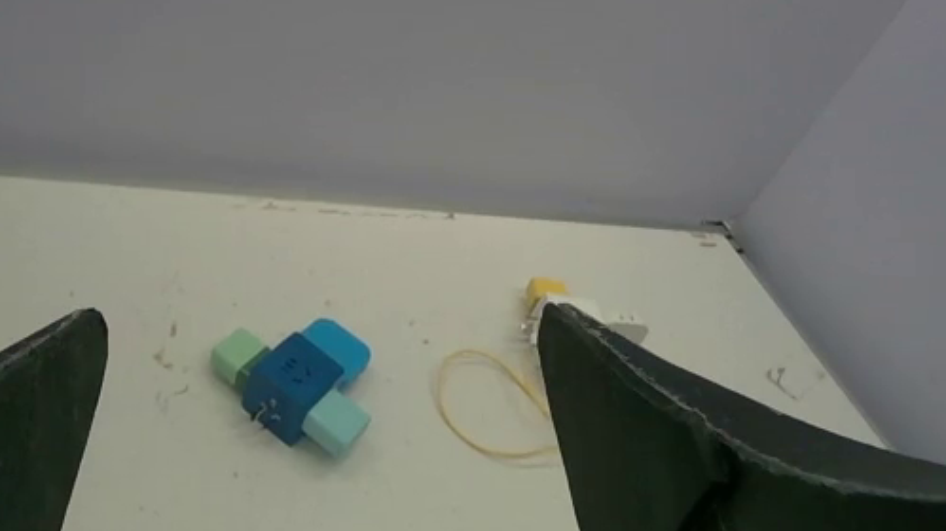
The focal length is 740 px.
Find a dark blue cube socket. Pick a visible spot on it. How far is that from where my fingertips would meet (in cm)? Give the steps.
Where the fingertips would meet: pixel (324, 314), depth ≈ 14.8 cm
Dark blue cube socket: pixel (296, 374), depth ≈ 62.0 cm
Ahead = object depth - fingertip depth = 62.0 - 14.8 = 47.2 cm
Right of the fingertips ≈ -4.9 cm
Down from the fingertips ≈ 12.8 cm
Total distance = √(ahead² + right² + down²) = √(47.2² + (-4.9)² + 12.8²) = 49.1 cm
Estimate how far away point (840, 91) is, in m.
0.995
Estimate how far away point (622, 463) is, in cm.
10.1
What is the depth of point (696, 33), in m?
0.889
